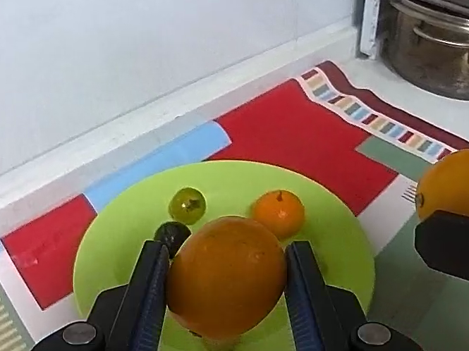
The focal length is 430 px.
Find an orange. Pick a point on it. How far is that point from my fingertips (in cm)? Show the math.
Where the fingertips would meet: pixel (224, 255), depth ~ 13.1 cm
Orange: pixel (226, 276), depth ~ 10.4 cm
Forward = object depth - fingertip depth = 10.4 - 13.1 = -2.7 cm
Right of the fingertips ~ 0.0 cm
Down from the fingertips ~ -0.2 cm
Distance = sqrt(forward**2 + right**2 + down**2) = sqrt((-2.7)**2 + 0.0**2 + (-0.2)**2) = 2.7 cm
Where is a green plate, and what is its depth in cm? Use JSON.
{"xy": [344, 229], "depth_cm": 32.8}
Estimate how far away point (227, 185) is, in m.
0.381
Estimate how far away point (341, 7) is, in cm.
57.1
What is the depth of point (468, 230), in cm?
10.4
